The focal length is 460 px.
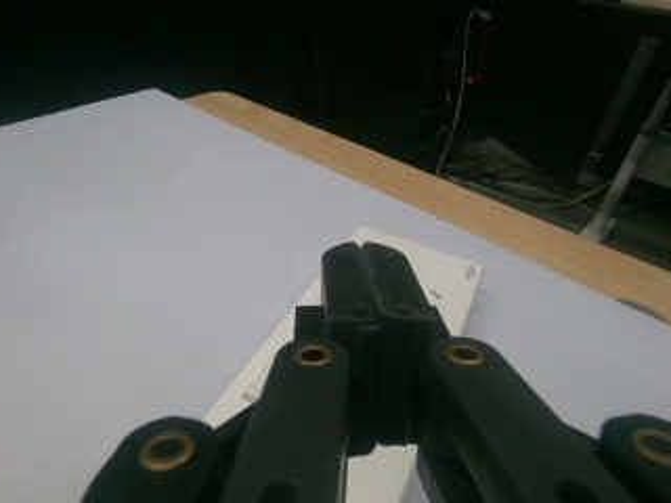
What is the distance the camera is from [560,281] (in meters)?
0.326

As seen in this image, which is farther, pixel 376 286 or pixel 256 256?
pixel 256 256

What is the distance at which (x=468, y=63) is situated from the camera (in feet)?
6.369

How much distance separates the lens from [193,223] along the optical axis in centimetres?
33.9

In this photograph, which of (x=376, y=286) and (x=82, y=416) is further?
(x=82, y=416)

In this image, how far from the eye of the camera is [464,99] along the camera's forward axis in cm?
202.3

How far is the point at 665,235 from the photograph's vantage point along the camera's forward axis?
1740mm

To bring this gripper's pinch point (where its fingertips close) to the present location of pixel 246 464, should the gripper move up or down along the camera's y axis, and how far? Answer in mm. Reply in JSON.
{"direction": "down", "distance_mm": 17}

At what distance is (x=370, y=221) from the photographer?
0.363 meters

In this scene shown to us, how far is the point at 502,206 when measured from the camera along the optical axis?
44.5 centimetres

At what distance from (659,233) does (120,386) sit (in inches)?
79.50

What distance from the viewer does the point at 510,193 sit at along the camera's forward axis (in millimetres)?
1889

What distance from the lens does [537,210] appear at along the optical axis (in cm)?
179.5

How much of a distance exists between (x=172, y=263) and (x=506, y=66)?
1984 mm

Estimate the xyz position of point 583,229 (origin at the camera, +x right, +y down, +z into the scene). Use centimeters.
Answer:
(88.5, -7.9, 167.4)

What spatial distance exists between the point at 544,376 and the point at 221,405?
176 millimetres

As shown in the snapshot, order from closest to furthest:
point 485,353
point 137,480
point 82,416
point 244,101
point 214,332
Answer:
point 137,480 < point 485,353 < point 82,416 < point 214,332 < point 244,101

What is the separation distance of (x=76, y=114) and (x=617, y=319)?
1.749ft

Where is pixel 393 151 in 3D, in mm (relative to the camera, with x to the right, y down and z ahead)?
(218, -382, 1763)

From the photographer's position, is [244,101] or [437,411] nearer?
[437,411]

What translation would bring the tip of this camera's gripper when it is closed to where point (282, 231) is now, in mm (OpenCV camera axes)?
(-43, -21, 229)

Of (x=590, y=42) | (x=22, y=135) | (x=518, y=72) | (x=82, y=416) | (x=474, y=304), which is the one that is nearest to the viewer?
(x=82, y=416)

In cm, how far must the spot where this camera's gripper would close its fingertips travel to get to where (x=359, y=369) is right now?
3.7

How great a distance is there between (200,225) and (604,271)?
1.055 feet

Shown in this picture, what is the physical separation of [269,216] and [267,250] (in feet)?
0.142

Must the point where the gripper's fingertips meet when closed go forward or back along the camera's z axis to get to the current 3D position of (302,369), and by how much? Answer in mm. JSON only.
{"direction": "back", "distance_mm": 45}

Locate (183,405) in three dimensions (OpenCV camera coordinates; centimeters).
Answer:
(-7.4, 7.5, 21.7)
